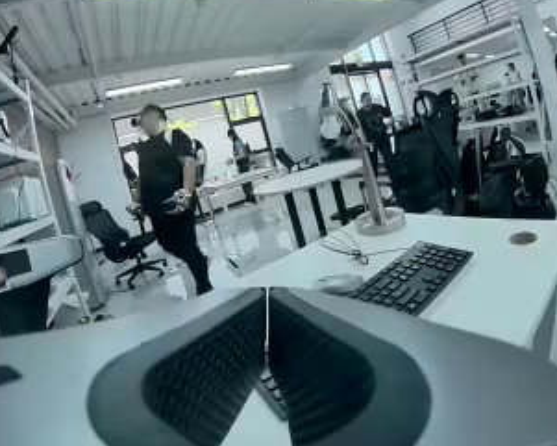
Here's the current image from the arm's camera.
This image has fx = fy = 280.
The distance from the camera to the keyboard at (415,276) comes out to 0.49 metres.
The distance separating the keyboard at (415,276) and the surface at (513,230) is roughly 0.28 metres.
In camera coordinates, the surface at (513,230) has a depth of 0.53 metres.
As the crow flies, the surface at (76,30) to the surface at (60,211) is 1.85 metres.
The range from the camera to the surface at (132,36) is 2.55 metres.
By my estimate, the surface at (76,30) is 2.01 metres from the camera.
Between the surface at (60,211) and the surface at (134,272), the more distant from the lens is the surface at (134,272).
